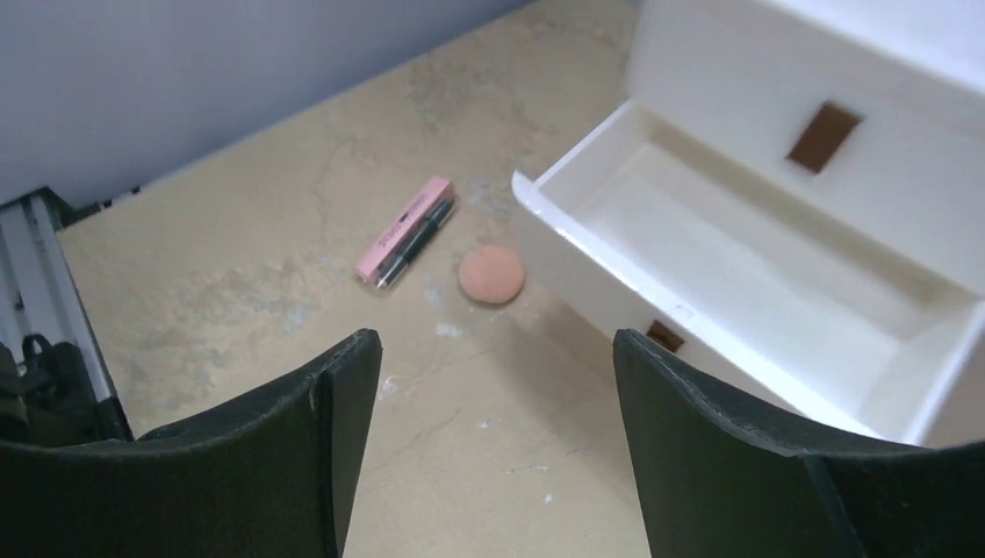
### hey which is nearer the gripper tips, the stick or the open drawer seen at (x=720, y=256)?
open drawer

